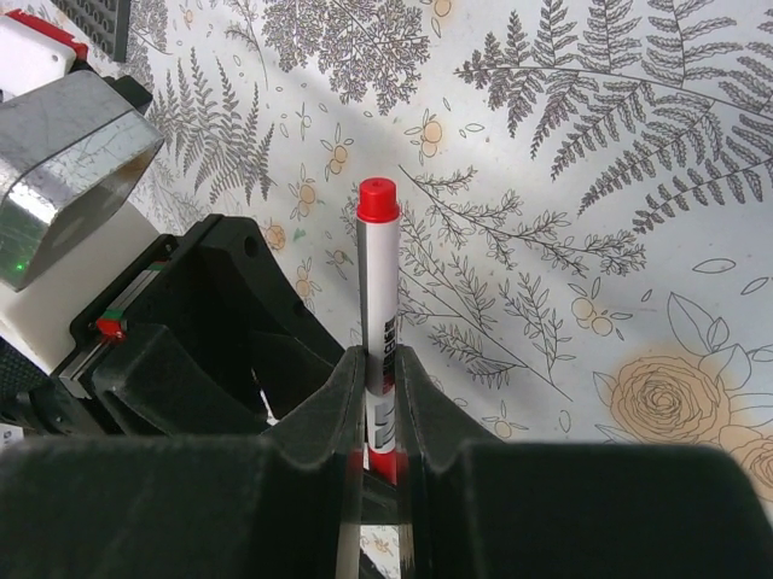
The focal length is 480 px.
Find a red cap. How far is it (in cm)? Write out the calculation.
Location: (377, 208)
Edge pixels: (378, 177), (378, 222)
Span in the image = 222 - 177 = 45 px
Physical span: about 1.0 cm
Depth = focal length * physical span / span in the image = 480 * 1.0 / 45 = 10.7 cm
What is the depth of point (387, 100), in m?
0.235
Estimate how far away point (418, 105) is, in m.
0.225
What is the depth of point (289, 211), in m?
0.299
